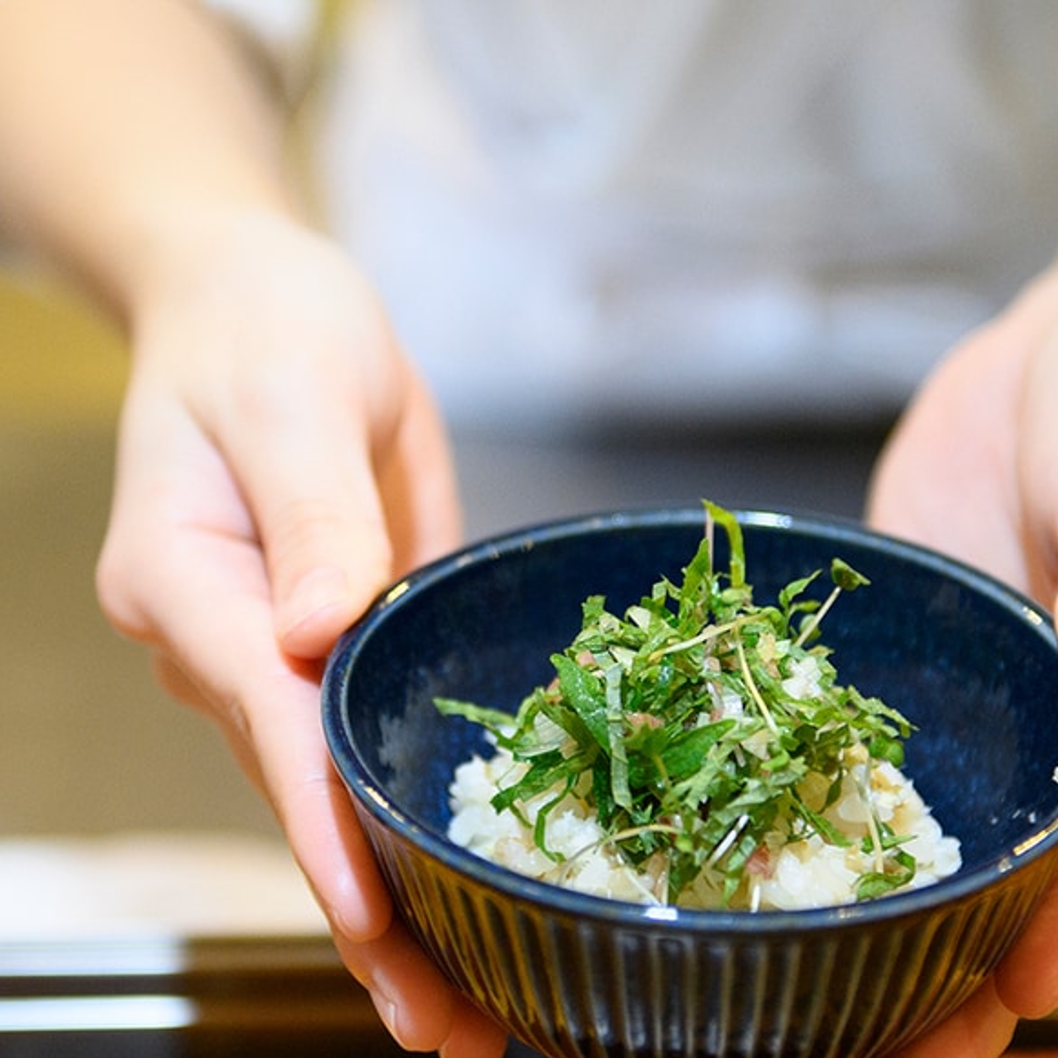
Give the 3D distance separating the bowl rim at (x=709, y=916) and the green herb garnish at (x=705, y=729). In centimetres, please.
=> 5.3 cm
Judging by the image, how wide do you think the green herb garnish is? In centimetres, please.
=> 7.1 cm
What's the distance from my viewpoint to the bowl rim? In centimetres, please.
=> 29.9 cm
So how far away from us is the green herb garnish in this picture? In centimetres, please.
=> 34.6 cm
